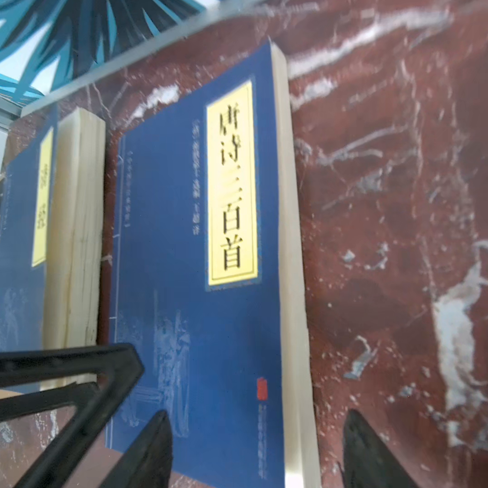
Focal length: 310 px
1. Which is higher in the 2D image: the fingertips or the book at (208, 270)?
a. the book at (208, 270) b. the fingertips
a
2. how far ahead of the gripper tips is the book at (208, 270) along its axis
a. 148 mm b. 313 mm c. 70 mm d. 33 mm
c
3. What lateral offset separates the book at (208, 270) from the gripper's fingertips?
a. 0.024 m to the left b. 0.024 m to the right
a
